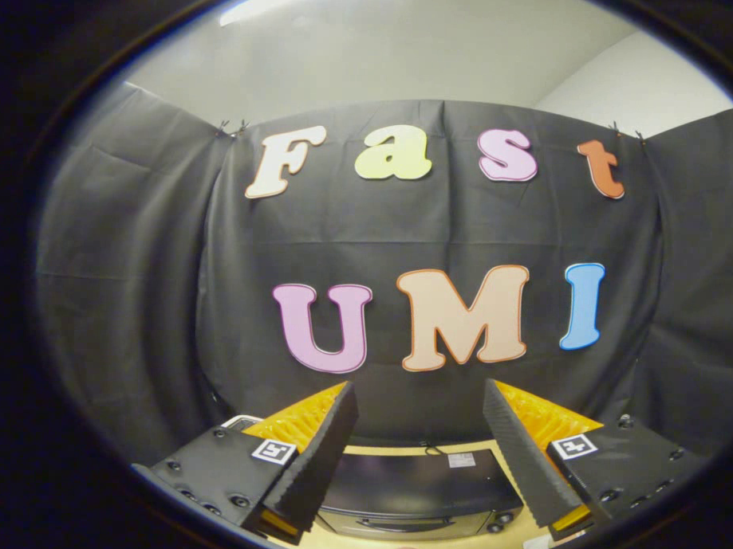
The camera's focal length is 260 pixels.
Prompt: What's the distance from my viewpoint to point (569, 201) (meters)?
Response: 0.603

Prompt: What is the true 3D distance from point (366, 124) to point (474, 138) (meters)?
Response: 0.362

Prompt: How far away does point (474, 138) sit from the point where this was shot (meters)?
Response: 0.676

